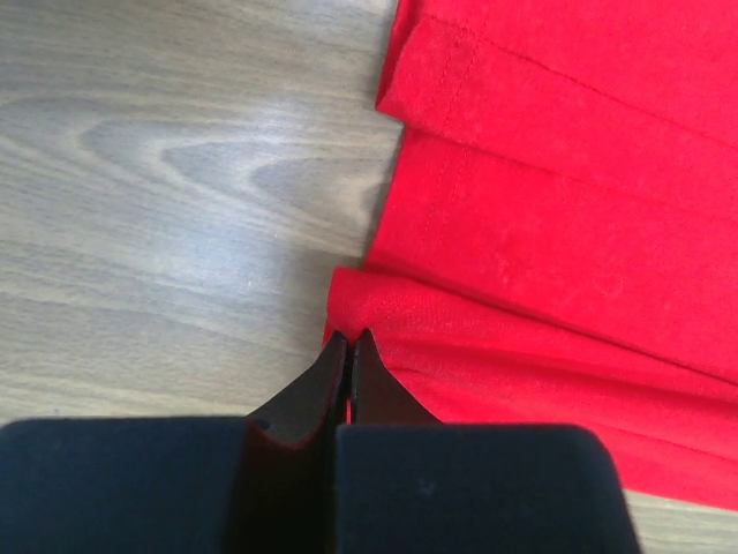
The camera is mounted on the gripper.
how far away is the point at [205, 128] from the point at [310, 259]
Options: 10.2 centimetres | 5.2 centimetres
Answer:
5.2 centimetres
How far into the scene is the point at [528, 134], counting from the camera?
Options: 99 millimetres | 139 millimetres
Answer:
139 millimetres
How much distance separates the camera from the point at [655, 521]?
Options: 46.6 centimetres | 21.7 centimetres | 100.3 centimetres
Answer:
21.7 centimetres
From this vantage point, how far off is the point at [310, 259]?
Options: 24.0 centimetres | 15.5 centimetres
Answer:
15.5 centimetres
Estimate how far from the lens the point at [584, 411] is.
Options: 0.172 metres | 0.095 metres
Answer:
0.172 metres
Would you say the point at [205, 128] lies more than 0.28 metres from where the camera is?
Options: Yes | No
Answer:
No
